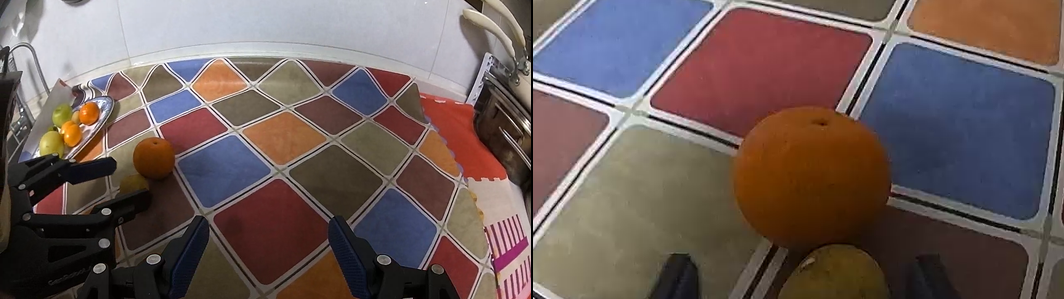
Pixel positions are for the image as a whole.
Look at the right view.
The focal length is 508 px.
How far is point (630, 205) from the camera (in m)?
0.158
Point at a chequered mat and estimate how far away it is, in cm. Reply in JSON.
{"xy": [973, 105], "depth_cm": 17.8}
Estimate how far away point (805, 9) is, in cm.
22.0
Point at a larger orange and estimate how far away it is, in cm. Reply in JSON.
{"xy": [810, 175], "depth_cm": 12.5}
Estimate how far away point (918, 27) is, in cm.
20.9
